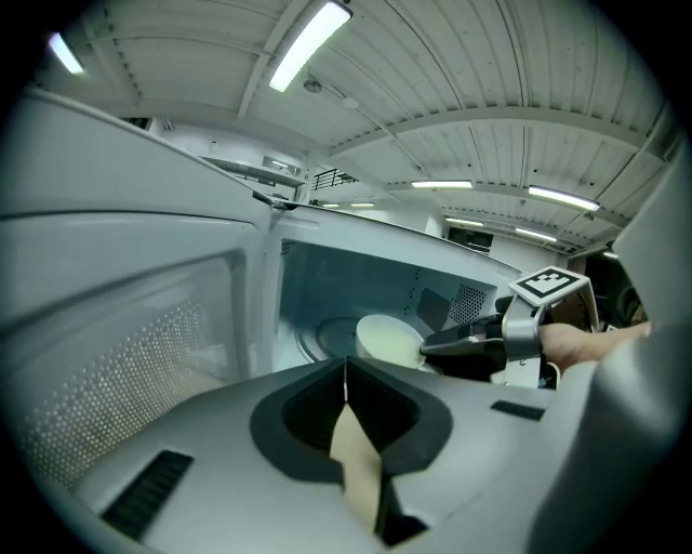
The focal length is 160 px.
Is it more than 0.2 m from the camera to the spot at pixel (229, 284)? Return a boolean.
False
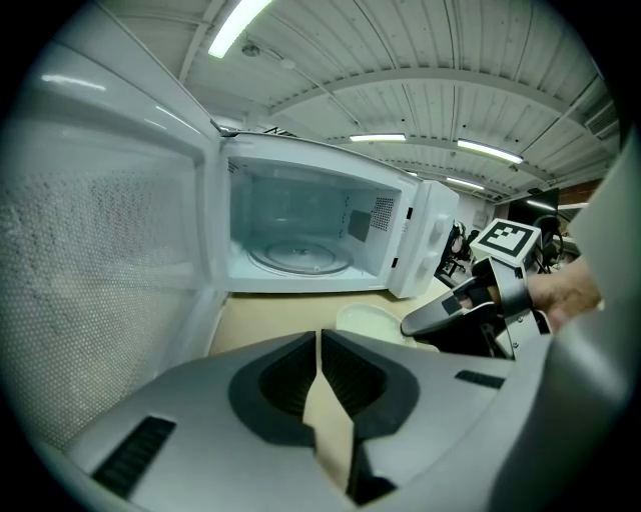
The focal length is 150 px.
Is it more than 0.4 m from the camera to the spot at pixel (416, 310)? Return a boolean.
False
